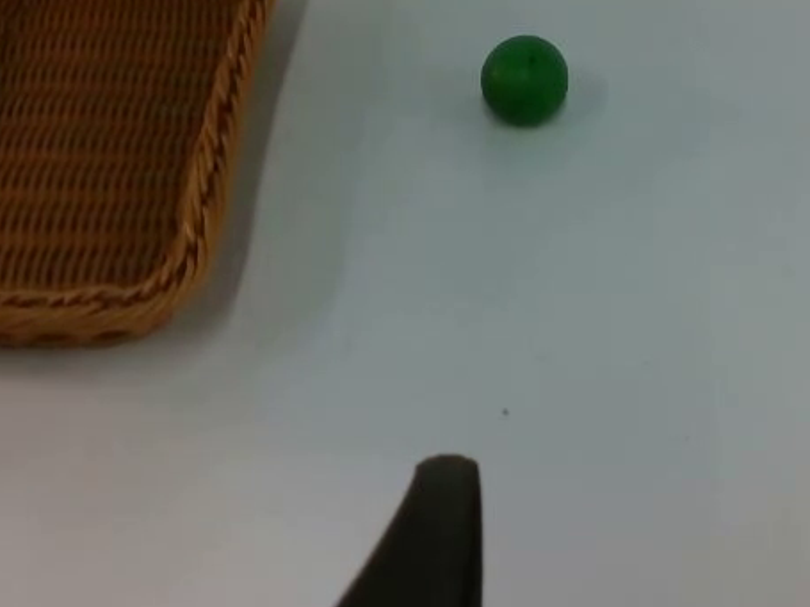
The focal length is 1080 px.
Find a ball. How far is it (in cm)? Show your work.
Location: (522, 77)
Opposite edges: (525, 36), (525, 127)
Size in pixels = 127 - 36 = 91 px
Real size ~ 4.5 cm
Depth = focal length * real size / size in pixels = 1080 * 4.5 / 91 = 53.4 cm
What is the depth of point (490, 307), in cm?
47.9
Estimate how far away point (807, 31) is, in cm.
59.1
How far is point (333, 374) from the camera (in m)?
0.459
